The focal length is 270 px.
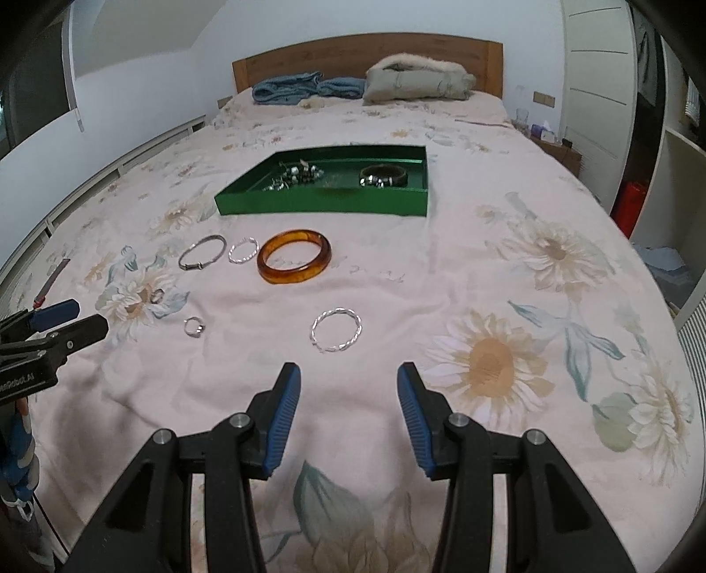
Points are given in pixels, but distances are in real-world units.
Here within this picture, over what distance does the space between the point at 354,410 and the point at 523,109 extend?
71.71 inches

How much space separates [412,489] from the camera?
0.119m

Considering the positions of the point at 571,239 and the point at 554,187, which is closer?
the point at 571,239

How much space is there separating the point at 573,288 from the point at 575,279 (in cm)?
1.7

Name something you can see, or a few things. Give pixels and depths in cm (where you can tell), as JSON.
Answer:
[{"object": "amber bangle", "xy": [294, 257]}, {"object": "twisted silver bracelet", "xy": [336, 329]}, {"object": "bed", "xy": [485, 273], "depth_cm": 22.6}, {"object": "green tray", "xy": [326, 205], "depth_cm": 32.0}]

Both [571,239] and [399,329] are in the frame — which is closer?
[399,329]

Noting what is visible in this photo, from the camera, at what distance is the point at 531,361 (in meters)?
0.158

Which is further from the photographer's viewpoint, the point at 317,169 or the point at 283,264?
the point at 317,169

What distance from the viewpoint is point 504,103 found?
118.8cm

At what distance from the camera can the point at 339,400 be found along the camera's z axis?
0.163 meters

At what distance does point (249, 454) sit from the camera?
0.201ft

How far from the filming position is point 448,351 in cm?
17.7

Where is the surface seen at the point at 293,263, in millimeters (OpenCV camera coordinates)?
(-56, -32, 262)

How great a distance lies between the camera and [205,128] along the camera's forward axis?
1.210 meters

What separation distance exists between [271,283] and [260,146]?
0.604 meters

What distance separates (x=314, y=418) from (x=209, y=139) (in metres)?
1.358

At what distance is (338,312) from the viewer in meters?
0.215

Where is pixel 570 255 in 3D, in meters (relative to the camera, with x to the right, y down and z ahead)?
(0.250, -0.047, 0.230)
